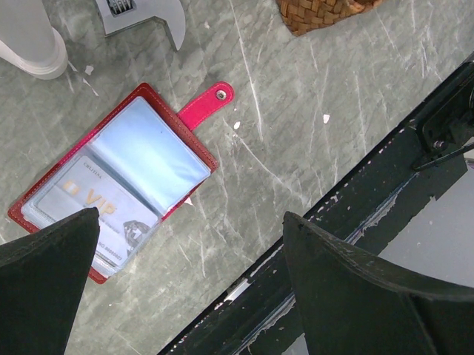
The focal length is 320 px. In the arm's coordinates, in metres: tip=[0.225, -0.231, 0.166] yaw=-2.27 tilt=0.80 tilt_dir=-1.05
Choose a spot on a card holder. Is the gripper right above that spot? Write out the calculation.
Card holder: at (135, 168)
Where the gripper would land: (142, 176)
Gap right in the picture ≈ -0.006 m
Gap up in the picture ≈ 0.007 m
Picture right, in the arm's axes = (cos(yaw), sin(yaw)) = (cos(-2.27), sin(-2.27)) = (-0.644, -0.765)
Picture up, in the arm's axes = (-sin(yaw), cos(yaw)) = (0.765, -0.644)
Move = gap right * picture right + gap up * picture up = -0.006 * (-0.644, -0.765) + 0.007 * (0.765, -0.644) = (0.009, 0.000) m
Target = tip + move = (0.225, -0.231) + (0.009, 0.000) = (0.234, -0.231) m
Distance to move = sqrt(0.009^2 + 0.000^2) = 0.009 m
Lined up (within 0.02 m)? 0.009 < 0.02, so yes
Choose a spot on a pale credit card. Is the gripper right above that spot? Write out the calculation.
Pale credit card: at (87, 188)
Where the gripper would land: (142, 176)
Gap right in the picture ≈ -0.045 m
Gap up in the picture ≈ -0.008 m
Picture right, in the arm's axes = (cos(yaw), sin(yaw)) = (cos(-2.27), sin(-2.27)) = (-0.644, -0.765)
Picture up, in the arm's axes = (-sin(yaw), cos(yaw)) = (0.765, -0.644)
Move = gap right * picture right + gap up * picture up = -0.045 * (-0.644, -0.765) + (-0.008) * (0.765, -0.644) = (0.023, 0.040) m
Target = tip + move = (0.225, -0.231) + (0.023, 0.040) = (0.248, -0.191) m
Distance to move = sqrt(0.023^2 + 0.040^2) = 0.046 m
Lined up (within 0.02 m)? 0.046 >= 0.02, so no
